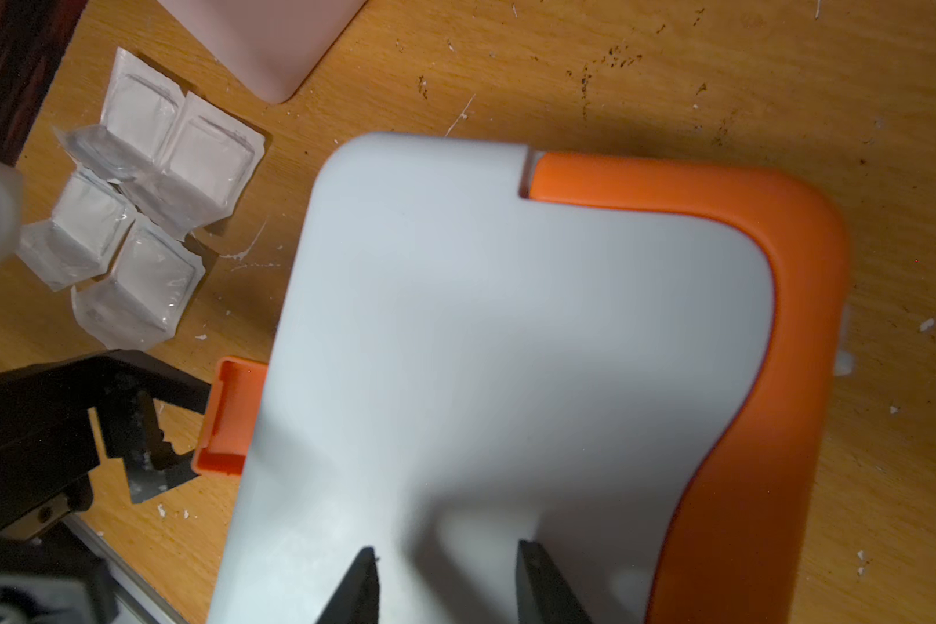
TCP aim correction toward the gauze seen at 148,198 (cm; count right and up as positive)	[-25, 4]
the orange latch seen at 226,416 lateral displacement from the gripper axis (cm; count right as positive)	-9
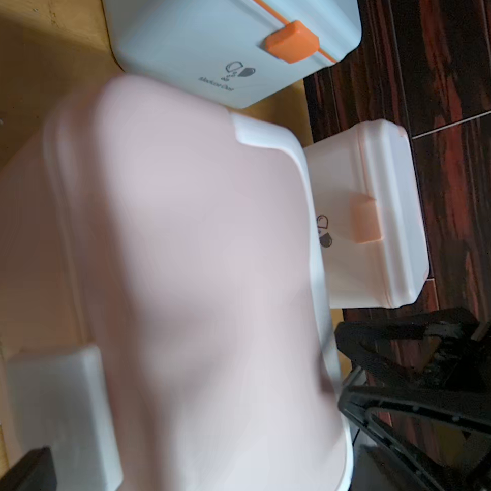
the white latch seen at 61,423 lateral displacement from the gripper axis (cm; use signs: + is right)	-5
